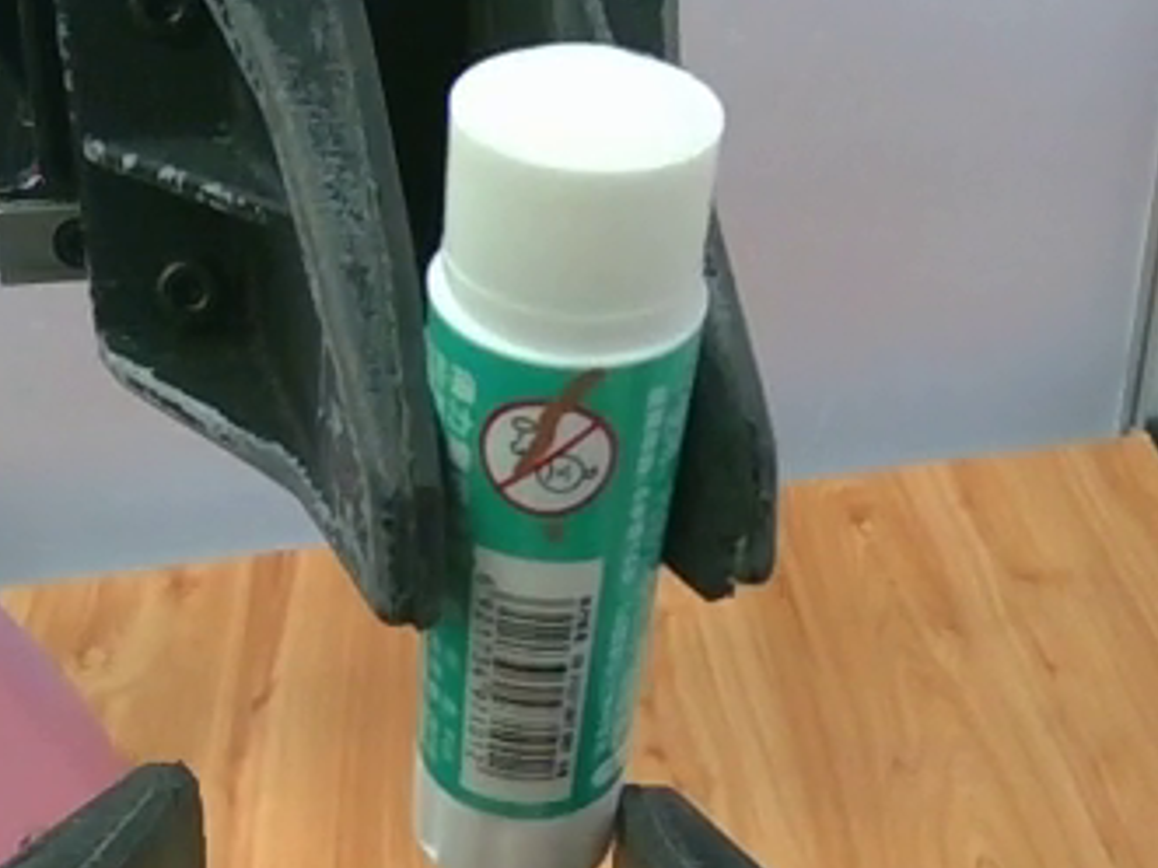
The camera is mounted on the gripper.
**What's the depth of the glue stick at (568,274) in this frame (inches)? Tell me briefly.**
3.6 inches, roughly.

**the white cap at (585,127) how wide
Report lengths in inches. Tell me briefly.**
It's about 0.7 inches across.

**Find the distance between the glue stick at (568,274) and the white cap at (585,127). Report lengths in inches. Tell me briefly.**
Straight line: 0.3 inches.

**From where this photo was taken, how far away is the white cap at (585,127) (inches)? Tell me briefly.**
I'd estimate 3.5 inches.

